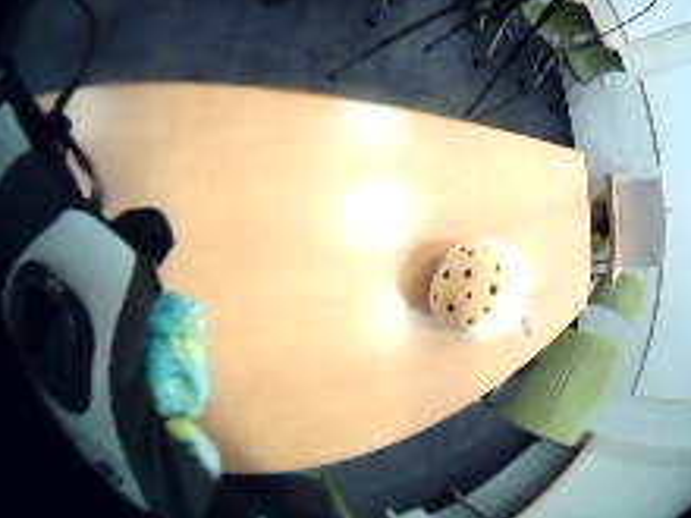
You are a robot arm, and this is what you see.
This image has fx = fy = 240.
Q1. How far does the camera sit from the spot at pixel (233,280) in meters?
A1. 0.203 meters

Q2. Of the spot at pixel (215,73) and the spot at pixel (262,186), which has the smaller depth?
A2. the spot at pixel (262,186)

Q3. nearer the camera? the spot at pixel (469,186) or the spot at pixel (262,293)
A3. the spot at pixel (262,293)

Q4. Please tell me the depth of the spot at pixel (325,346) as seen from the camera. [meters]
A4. 0.237 meters

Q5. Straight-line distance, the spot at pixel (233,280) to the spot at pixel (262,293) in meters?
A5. 0.026 meters

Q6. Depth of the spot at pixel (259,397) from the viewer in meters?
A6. 0.226 meters

